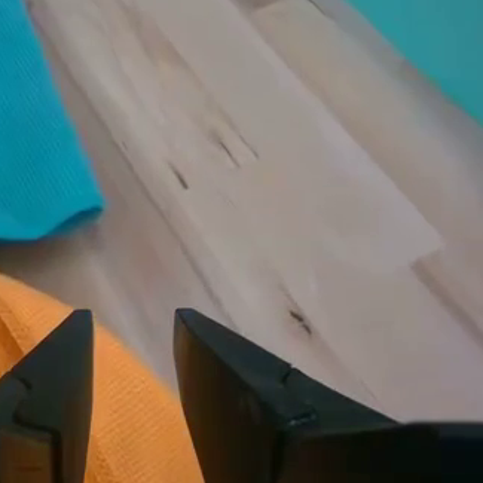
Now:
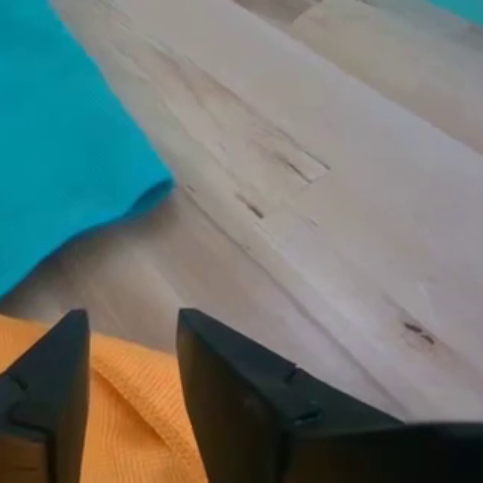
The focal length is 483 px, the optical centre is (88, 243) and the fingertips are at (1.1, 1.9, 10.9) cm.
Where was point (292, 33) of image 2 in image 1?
[253, 22]
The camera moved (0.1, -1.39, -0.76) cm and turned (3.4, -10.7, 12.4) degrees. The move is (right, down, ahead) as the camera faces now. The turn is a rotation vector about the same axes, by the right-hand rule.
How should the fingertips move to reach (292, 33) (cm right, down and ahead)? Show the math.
Same point in image 1: (253, 22)
Lens distortion: small
With the camera's turn undone = (253, 22) rotated by (-3.4, 10.7, -12.4) degrees = (302, -1)
Shift in y = -1 - 33 = -34 px
Pixels from centre = -1 - 243 = -244 px
Depth = (focal length × move down - pixels from centre × move ahead) / shift = (483 × (-1.39) - (-244) × (-0.76)) / (-34) = (-671.37 - 185.44) / (-34) = -856.81 / (-34) = 25.2 cm
Right of the camera ≈ 10.7 cm
Down from the camera ≈ -11.1 cm
From the fingertips = (right, down, depth) - fingertips = (10.7, -11.1, 25.2) - (1.1, 1.9, 10.9) = (9.6, -13.0, 14.3) cm
Between the fingers? no
